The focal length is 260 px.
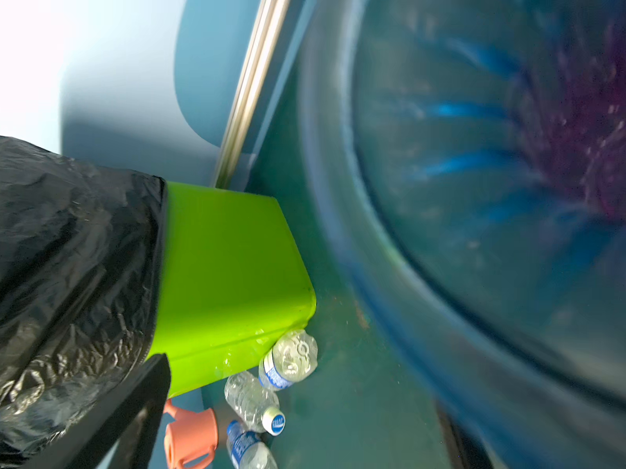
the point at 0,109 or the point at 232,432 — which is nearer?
the point at 0,109

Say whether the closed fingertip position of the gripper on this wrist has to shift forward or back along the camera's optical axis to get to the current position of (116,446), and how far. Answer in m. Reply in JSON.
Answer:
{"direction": "back", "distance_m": 0.021}

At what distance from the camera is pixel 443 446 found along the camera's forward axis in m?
0.259

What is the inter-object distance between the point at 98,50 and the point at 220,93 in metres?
0.178

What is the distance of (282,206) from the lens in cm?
47.4

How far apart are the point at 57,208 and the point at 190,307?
163 mm

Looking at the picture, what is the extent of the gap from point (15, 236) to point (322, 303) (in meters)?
0.339

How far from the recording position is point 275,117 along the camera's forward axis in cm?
49.8

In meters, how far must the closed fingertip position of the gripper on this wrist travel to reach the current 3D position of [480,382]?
0.194

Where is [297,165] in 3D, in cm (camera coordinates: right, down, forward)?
(-2.7, -11.2, 44.1)

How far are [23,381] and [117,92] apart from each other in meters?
0.371

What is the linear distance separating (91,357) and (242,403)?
303mm

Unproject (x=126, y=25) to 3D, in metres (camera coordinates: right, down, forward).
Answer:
(-0.258, -0.272, 0.326)

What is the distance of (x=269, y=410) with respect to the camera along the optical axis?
1.446 ft

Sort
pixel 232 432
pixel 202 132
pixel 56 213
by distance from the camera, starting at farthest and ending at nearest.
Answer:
pixel 232 432 → pixel 202 132 → pixel 56 213

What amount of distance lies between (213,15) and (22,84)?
0.920ft

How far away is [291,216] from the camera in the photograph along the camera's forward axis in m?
0.451

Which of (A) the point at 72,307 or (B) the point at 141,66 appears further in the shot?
(B) the point at 141,66

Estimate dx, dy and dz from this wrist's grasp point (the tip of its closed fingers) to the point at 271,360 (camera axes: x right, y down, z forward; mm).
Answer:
(-52, 125, 293)

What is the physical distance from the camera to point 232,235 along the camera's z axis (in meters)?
0.374

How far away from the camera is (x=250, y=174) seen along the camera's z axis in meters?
0.584

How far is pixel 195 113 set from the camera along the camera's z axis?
448 mm

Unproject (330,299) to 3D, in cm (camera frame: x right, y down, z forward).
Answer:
(2.2, 8.3, 37.6)

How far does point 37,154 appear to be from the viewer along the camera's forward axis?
271mm

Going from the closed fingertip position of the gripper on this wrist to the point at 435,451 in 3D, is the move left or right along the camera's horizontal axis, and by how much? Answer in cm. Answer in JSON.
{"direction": "right", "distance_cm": 11.9}

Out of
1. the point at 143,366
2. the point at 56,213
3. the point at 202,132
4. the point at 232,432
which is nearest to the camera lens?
the point at 143,366

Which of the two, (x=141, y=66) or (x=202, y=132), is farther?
(x=202, y=132)
